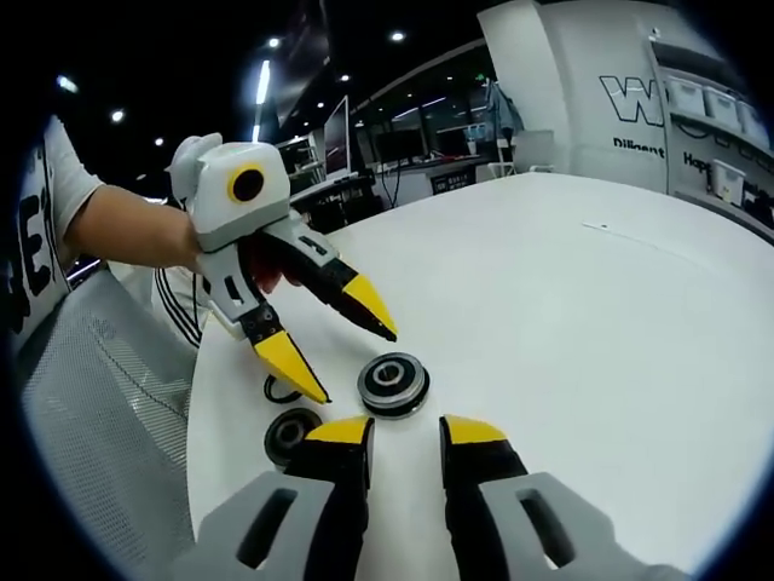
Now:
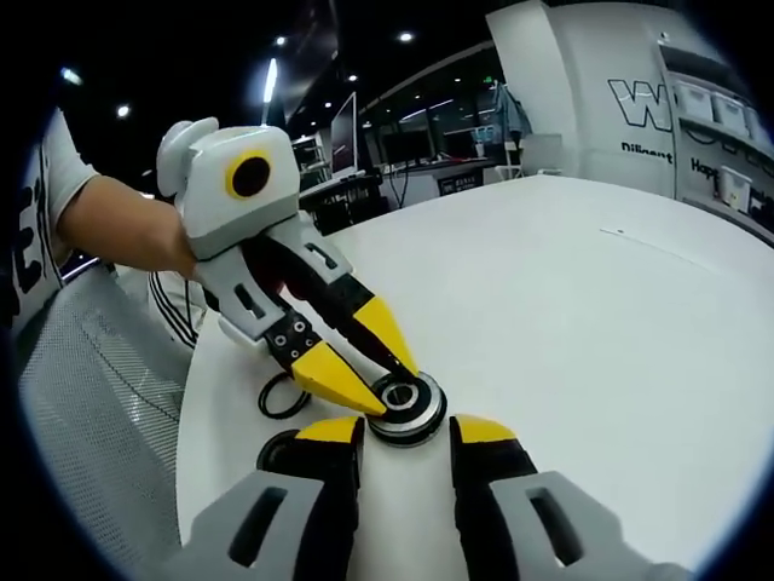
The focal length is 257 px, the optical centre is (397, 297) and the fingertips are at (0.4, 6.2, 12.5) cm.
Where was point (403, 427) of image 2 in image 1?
[389, 399]
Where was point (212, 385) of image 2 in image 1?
[217, 379]
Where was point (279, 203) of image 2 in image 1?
[272, 207]
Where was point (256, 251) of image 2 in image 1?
[256, 244]
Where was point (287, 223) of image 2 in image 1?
[280, 222]
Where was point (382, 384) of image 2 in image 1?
[375, 364]
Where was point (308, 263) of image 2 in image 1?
[303, 251]
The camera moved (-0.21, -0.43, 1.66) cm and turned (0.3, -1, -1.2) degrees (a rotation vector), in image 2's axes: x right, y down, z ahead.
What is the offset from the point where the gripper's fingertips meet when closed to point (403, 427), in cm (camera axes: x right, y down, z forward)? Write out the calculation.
Same point in image 1: (389, 399)
Lens distortion: too large to triangulate
Depth by eye ≈ 11.0 cm
Right of the camera ≈ 0.3 cm
Down from the camera ≈ 6.1 cm
Offset = (right, down, depth) − fingertips = (0.3, 6.1, 11.0) − (0.4, 6.2, 12.5) = (-0.1, -0.1, -1.5) cm
Is that point where the fingertips would close? yes
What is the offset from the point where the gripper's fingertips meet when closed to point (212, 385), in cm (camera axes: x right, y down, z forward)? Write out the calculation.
Same point in image 1: (217, 379)
Lens distortion: too large to triangulate
Depth by eye ≈ 18.6 cm
Right of the camera ≈ -17.6 cm
Down from the camera ≈ 8.4 cm
Offset = (right, down, depth) − fingertips = (-17.6, 8.4, 18.6) − (0.4, 6.2, 12.5) = (-18.0, 2.2, 6.1) cm
Is that point where the fingertips would close? no
